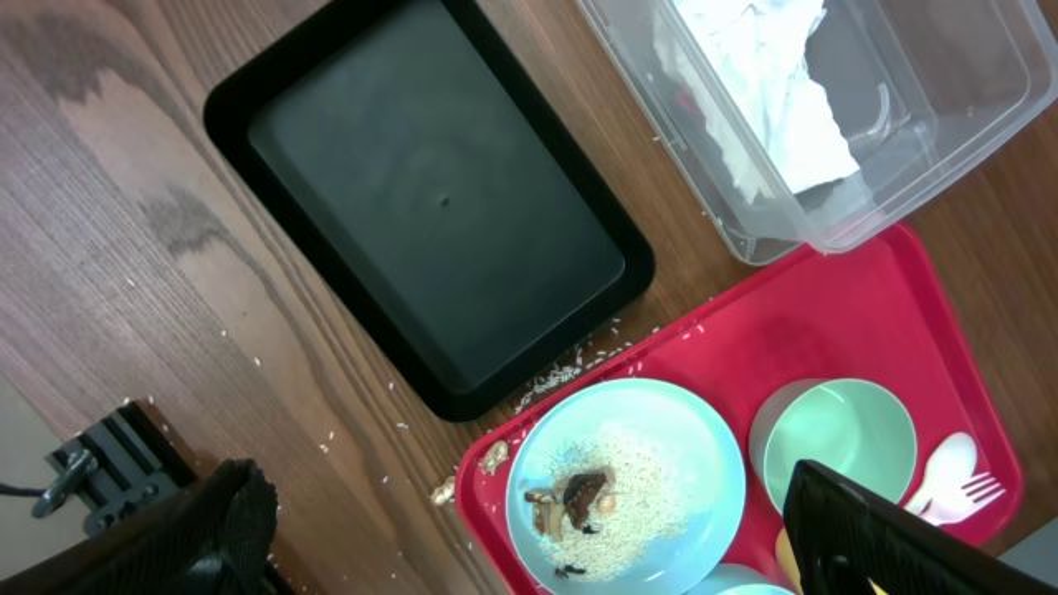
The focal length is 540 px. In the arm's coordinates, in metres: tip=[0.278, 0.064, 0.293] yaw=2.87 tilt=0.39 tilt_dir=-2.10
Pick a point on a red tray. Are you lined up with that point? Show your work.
Red tray: at (832, 316)
Spot straight below the gripper: (485, 309)
Offset right in the image ≈ 0.280 m
Offset up in the image ≈ -0.005 m
Image right, in the arm's axes = (cos(yaw), sin(yaw)) = (cos(2.87), sin(2.87)) = (-0.963, 0.268)
Image up, in the arm's axes = (-sin(yaw), cos(yaw)) = (-0.268, -0.963)
Move = offset right × image right + offset up × image up = 0.280 × (-0.963, 0.268) + (-0.005) × (-0.268, -0.963) = (-0.268, 0.080) m
New position = tip + move = (0.278, 0.064) + (-0.268, 0.080) = (0.010, 0.144) m
Distance to move = √((-0.268)² + 0.080²) = 0.280 m
Lined up (within 0.02 m)? 0.280 ≥ 0.02, so no
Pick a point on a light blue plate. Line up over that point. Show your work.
Light blue plate: at (652, 405)
Spot straight below the gripper: (485, 309)
Offset right in the image ≈ 0.129 m
Offset up in the image ≈ -0.074 m
Image right, in the arm's axes = (cos(yaw), sin(yaw)) = (cos(2.87), sin(2.87)) = (-0.963, 0.268)
Image up, in the arm's axes = (-sin(yaw), cos(yaw)) = (-0.268, -0.963)
Move = offset right × image right + offset up × image up = 0.129 × (-0.963, 0.268) + (-0.074) × (-0.268, -0.963) = (-0.104, 0.106) m
New position = tip + move = (0.278, 0.064) + (-0.104, 0.106) = (0.174, 0.170) m
Distance to move = √((-0.104)² + 0.106²) = 0.148 m
Already lined up (within 0.02 m)? 0.148 ≥ 0.02, so no
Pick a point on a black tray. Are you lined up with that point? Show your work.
Black tray: at (384, 126)
Spot straight below the gripper: (485, 309)
Offset right in the image ≈ -0.073 m
Offset up in the image ≈ 0.133 m
Image right, in the arm's axes = (cos(yaw), sin(yaw)) = (cos(2.87), sin(2.87)) = (-0.963, 0.268)
Image up, in the arm's axes = (-sin(yaw), cos(yaw)) = (-0.268, -0.963)
Move = offset right × image right + offset up × image up = -0.073 × (-0.963, 0.268) + 0.133 × (-0.268, -0.963) = (0.035, -0.148) m
New position = tip + move = (0.278, 0.064) + (0.035, -0.148) = (0.313, -0.084) m
Distance to move = √(0.035² + (-0.148)²) = 0.152 m
Lined up (within 0.02 m)? 0.152 ≥ 0.02, so no
